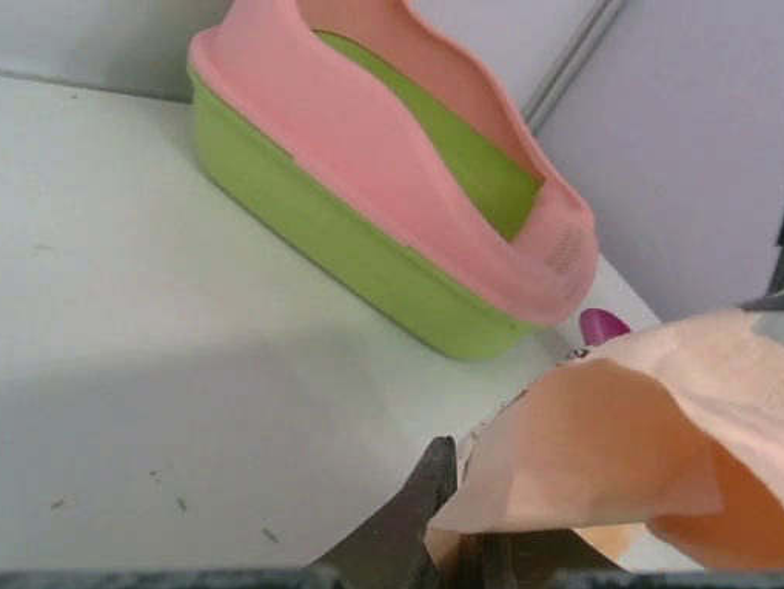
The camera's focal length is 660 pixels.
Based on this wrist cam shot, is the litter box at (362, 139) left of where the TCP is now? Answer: Yes.
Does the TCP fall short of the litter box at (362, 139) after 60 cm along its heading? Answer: No.
